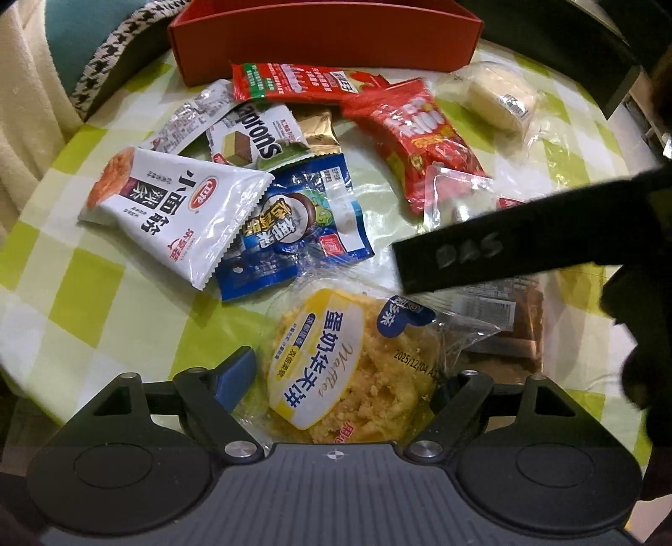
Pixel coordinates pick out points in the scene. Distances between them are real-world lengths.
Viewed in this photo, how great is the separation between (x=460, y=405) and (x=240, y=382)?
79 millimetres

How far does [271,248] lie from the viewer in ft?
0.50

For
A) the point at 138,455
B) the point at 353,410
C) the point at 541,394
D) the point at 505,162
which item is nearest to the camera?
the point at 138,455

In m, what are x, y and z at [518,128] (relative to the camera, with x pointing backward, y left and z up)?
(-0.204, -0.152, 0.127)

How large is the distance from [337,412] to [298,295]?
5.6 centimetres

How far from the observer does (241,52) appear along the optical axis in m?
0.20

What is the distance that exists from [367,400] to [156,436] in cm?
7.6

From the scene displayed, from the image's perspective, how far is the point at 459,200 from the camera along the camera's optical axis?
0.17 metres

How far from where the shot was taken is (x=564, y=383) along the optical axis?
149mm

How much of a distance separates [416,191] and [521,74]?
0.31m

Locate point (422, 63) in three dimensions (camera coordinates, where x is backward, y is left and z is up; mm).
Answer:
(-230, -81, 203)

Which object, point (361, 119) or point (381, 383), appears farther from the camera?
point (361, 119)

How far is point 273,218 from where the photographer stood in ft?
0.51

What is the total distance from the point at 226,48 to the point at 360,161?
0.507 ft

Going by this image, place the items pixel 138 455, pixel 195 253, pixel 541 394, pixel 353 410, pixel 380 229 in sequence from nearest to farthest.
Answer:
pixel 138 455, pixel 541 394, pixel 353 410, pixel 195 253, pixel 380 229

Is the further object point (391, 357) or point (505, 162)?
point (505, 162)

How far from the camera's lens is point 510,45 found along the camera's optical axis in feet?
1.01

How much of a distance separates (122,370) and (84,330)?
3.6cm

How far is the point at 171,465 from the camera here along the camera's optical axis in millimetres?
48

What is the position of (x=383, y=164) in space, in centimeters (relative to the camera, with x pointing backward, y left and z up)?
(-18.8, -3.1, 7.5)

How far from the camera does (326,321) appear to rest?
121 millimetres

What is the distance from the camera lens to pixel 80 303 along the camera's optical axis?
0.14 m

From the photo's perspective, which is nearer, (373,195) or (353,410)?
(353,410)
